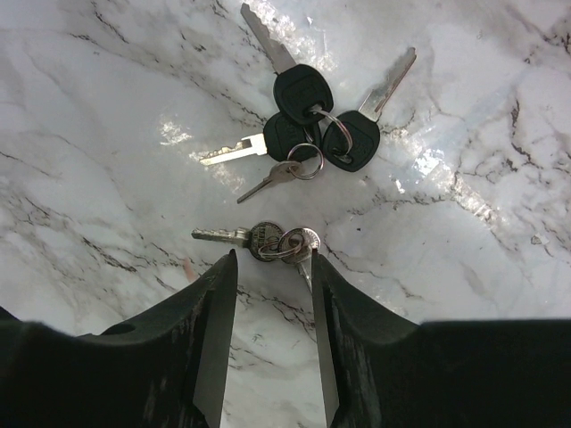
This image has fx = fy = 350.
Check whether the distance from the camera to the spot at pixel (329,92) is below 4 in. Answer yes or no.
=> no
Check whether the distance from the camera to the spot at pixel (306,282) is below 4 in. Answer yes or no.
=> no
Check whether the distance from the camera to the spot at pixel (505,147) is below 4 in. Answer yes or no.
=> no
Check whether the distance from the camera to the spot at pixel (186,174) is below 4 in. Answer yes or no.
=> no
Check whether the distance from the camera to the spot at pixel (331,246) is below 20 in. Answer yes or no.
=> yes
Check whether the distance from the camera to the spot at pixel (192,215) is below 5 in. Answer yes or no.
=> no
